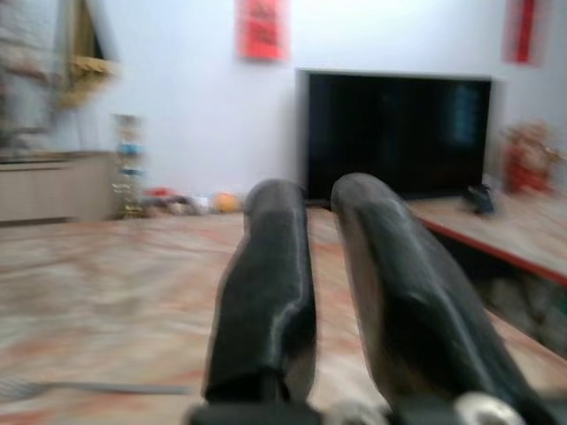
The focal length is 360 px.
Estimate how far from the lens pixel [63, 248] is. 79 cm
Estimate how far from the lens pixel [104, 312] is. 47 cm
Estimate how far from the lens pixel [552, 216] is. 88 cm
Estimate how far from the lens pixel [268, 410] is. 6 cm
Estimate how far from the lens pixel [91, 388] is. 33 cm
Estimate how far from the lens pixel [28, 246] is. 81 cm
